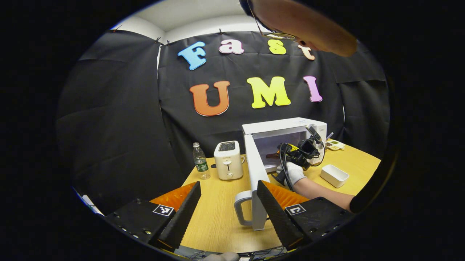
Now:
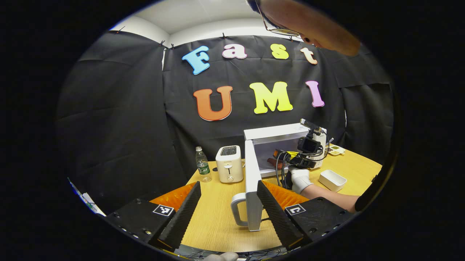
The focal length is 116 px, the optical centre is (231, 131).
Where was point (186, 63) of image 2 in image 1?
[182, 59]
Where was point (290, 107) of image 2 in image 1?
[288, 102]
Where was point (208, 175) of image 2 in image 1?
[207, 172]
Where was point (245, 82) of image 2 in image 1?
[242, 77]
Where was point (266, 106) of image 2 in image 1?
[264, 101]
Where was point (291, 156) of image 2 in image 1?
[292, 148]
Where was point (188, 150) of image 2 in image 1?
[185, 147]
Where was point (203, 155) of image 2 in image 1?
[201, 151]
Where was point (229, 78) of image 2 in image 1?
[226, 73]
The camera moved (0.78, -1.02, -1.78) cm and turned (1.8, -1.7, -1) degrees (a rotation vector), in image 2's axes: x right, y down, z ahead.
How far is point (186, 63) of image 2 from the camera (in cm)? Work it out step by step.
Same point in image 1: (182, 59)
Lens distortion: too large to triangulate
Depth ~ 76.7 cm
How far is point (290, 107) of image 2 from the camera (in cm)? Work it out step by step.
Same point in image 1: (288, 102)
Lens distortion: too large to triangulate
Depth ~ 85.8 cm
